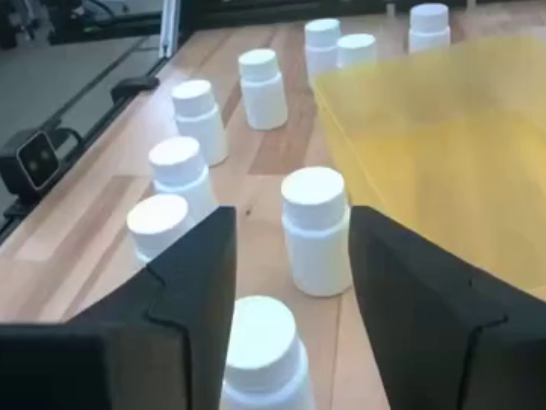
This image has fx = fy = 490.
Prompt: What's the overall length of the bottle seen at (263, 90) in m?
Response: Approximately 0.076 m.

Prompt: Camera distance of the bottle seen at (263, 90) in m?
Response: Approximately 0.458 m.

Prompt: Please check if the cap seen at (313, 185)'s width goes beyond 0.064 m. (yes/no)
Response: No.

